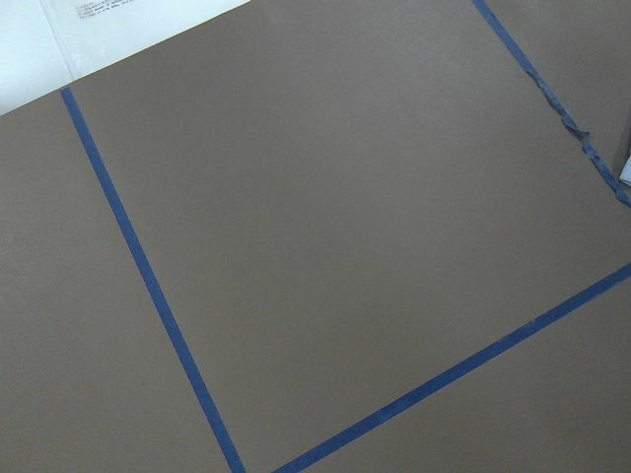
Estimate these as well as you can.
**Question:** Give an estimate of the distance between pixel (166, 353) and pixel (455, 166). Answer in centimetres. Reply in plain English.
**Answer:** 30.2 cm or so.

**Question:** In this picture, how far from the camera is pixel (59, 215)? Answer in centimetres. Reply in plain English.
**Answer:** It's about 40.9 cm away.

**Question:** Using depth, how far is pixel (160, 83) from pixel (59, 215)? Answer in centimetres. Reply in plain English.
**Answer:** Looks like 15.4 cm.

**Question:** Which would the camera see as farther away: pixel (166, 353) or pixel (203, 82)? Reply in plain English.
**Answer:** Probably pixel (203, 82).

**Question:** What's the distance from my viewpoint to pixel (160, 83)? Answer in centimetres. Reply in plain English.
**Answer:** Estimated at 44.1 cm.

